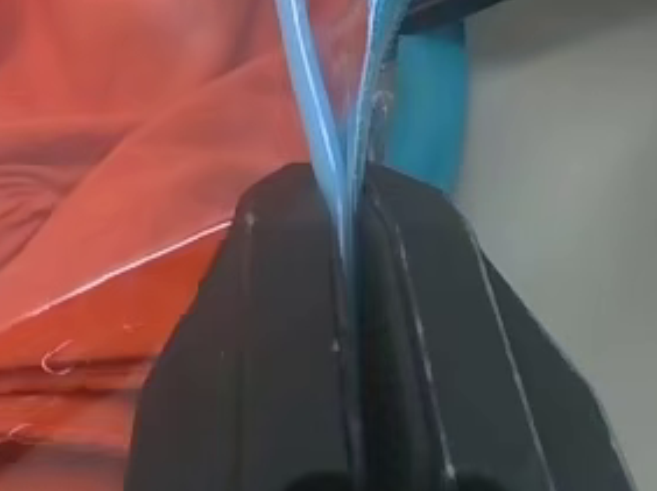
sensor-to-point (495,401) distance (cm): 6.5
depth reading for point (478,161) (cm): 19.1
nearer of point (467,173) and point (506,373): point (506,373)
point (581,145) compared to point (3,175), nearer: point (3,175)
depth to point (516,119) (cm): 19.2
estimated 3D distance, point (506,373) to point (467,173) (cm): 12.7
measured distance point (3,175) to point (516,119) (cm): 10.4
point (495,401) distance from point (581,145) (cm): 13.3
